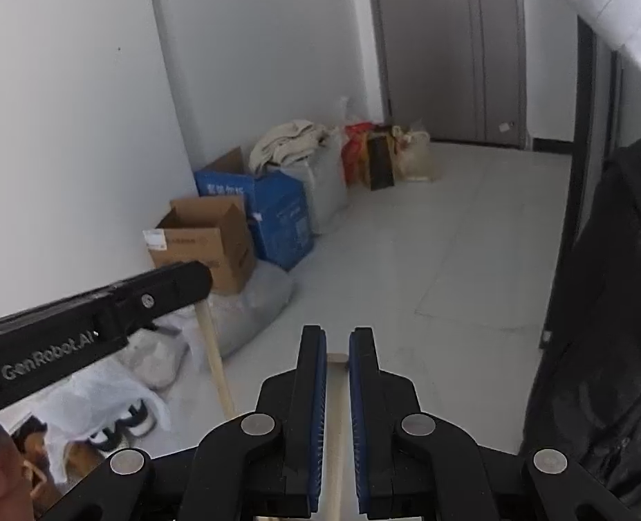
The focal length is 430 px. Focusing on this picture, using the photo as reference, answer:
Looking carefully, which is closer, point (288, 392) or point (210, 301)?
point (288, 392)

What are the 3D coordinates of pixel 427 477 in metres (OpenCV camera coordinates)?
(0.019, 0.039, 0.068)

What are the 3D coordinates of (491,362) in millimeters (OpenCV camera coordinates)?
(429, 266, 1002)

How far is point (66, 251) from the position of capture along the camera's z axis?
3.302 feet

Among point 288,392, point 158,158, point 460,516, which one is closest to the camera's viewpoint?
point 460,516

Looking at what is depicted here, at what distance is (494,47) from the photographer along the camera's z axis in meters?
1.898

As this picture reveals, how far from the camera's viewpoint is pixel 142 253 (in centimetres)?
123.5

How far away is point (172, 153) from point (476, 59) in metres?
1.669

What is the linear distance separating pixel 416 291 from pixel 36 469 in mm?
1185

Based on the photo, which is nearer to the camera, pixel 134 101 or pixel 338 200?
pixel 134 101

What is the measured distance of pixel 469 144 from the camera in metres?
2.254

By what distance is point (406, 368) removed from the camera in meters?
1.050

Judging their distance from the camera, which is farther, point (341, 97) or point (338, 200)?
point (341, 97)

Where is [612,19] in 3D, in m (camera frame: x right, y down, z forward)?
(0.150, -0.121, 0.154)

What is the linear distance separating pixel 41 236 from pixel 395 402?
44.23 inches

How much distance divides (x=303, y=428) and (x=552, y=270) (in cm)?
138.4

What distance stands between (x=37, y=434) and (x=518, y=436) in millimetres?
1165

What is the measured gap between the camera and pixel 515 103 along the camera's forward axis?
2.021 metres

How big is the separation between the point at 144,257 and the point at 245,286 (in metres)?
0.332

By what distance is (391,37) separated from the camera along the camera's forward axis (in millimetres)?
2166

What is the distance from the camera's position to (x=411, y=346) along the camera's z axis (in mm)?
1108

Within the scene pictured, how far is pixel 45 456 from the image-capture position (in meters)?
0.804

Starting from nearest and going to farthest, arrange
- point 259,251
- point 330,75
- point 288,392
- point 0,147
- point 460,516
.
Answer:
1. point 460,516
2. point 288,392
3. point 0,147
4. point 259,251
5. point 330,75
